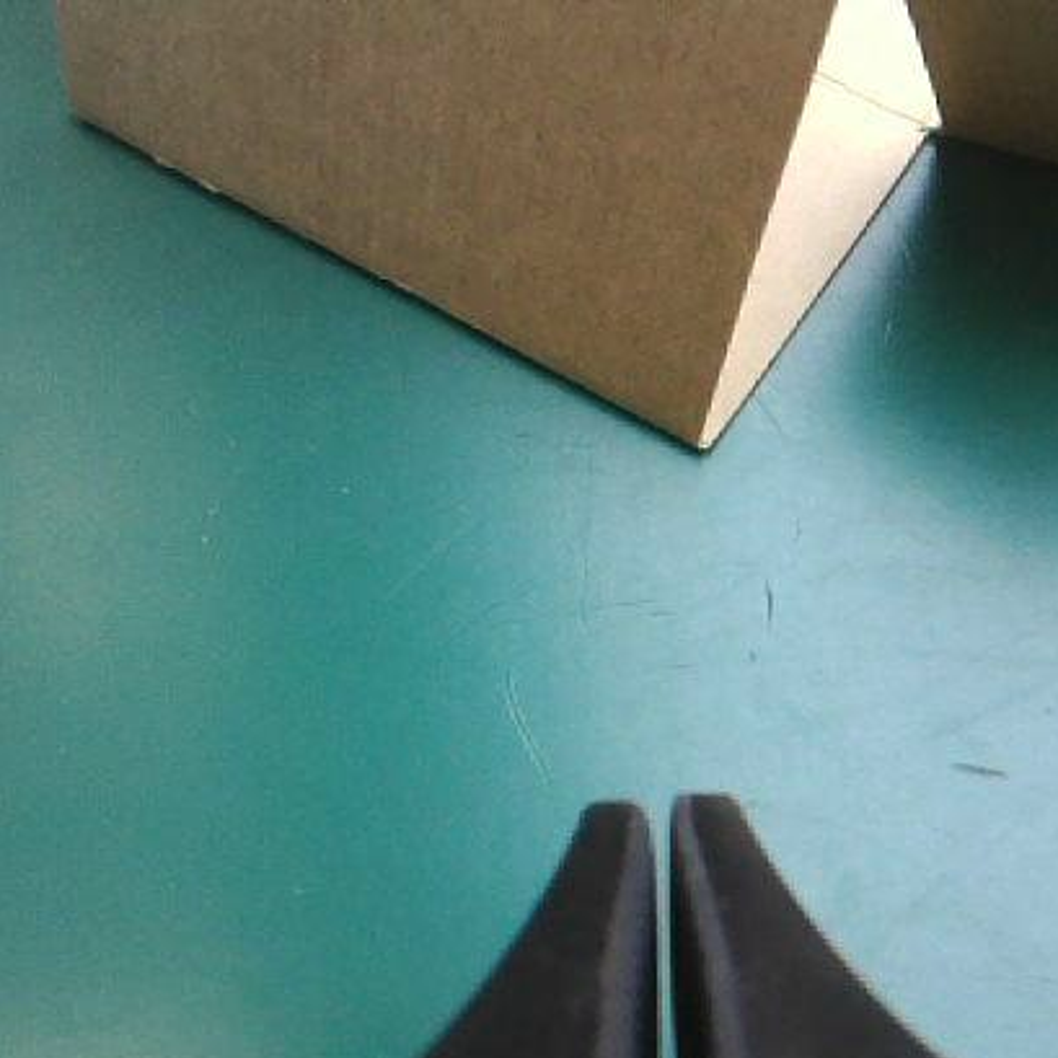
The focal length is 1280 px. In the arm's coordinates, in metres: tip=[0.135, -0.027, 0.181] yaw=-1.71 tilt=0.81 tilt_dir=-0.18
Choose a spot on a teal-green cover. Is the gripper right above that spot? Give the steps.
Teal-green cover: pixel (218, 650)
Where the gripper would land: (634, 1019)
Gap right in the image ≈ -0.081 m
Gap up in the image ≈ 0.071 m
Image right, in the arm's axes = (cos(yaw), sin(yaw)) = (cos(-1.71), sin(-1.71)) = (-0.139, -0.990)
Image up, in the arm's axes = (-sin(yaw), cos(yaw)) = (0.990, -0.139)
Move = gap right × image right + gap up × image up = -0.081 × (-0.139, -0.990) + 0.071 × (0.990, -0.139) = (0.082, 0.070) m
Goal = tip + move = (0.135, -0.027) + (0.082, 0.070) = (0.217, 0.043) m
Distance to move = √(0.082² + 0.070²) = 0.108 m
Lined up (within 0.02 m)? 0.108 ≥ 0.02, so no
